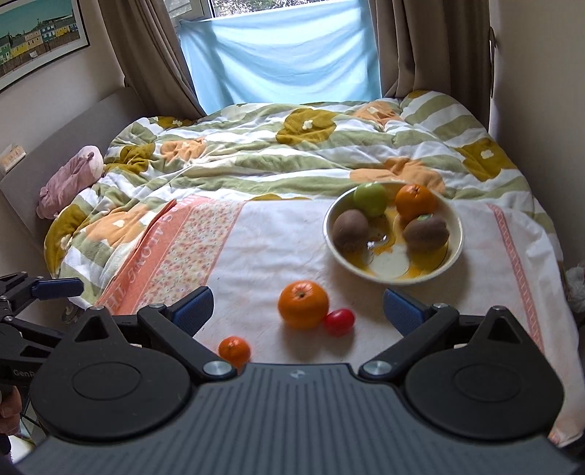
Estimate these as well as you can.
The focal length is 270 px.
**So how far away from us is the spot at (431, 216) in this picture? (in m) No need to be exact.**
0.33

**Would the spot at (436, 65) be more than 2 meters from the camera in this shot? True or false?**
false

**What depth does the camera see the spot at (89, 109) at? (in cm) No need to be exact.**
109

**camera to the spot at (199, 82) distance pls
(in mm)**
1527

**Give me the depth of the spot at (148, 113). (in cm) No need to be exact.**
151

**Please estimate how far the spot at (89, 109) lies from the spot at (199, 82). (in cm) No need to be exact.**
74

